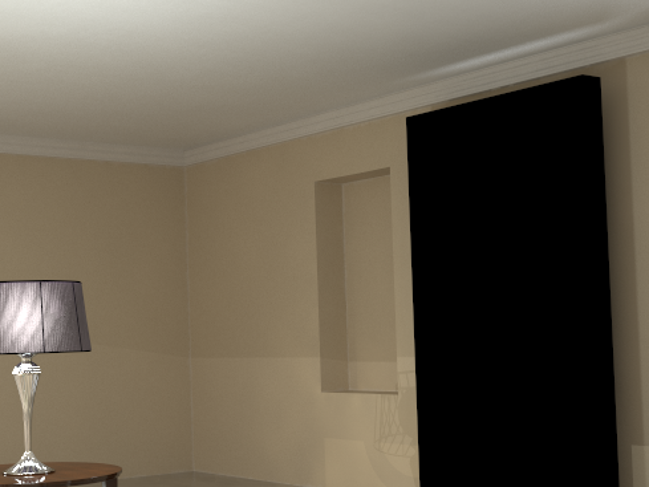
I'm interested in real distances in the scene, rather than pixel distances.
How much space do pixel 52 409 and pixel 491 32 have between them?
4008 millimetres

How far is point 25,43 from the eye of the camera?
17.7 feet

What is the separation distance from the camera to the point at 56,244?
7938mm

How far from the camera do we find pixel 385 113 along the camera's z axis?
696 cm

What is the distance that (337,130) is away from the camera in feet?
24.1

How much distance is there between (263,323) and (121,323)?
1076 mm

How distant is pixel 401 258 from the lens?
6887mm

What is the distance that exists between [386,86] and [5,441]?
3391 millimetres

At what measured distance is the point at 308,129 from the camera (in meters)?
7.51

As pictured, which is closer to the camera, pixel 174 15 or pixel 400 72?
pixel 174 15

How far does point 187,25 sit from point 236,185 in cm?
297

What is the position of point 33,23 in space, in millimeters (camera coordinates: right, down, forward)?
(-1269, -964, 5072)

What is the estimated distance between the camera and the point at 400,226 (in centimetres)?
690

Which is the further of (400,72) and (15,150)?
(15,150)

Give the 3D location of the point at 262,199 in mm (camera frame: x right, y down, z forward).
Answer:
(-424, -295, 7936)

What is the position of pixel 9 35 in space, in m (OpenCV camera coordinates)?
(-1.42, -0.95, 5.25)

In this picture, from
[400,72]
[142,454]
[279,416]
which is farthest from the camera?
[142,454]

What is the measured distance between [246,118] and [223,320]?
1540 mm

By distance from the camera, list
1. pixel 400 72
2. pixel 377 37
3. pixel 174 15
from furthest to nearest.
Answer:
pixel 400 72, pixel 377 37, pixel 174 15

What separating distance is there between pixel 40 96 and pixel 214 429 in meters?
2.90

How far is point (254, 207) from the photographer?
800cm

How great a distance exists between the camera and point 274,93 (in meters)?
6.79

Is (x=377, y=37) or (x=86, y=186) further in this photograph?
(x=86, y=186)
